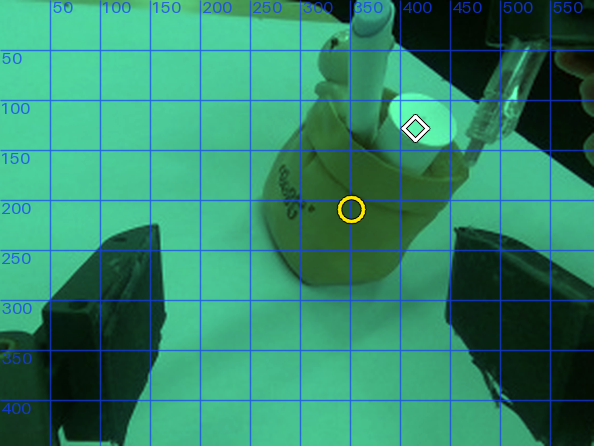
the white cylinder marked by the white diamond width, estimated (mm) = 24
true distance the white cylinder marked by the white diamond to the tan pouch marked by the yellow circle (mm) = 42
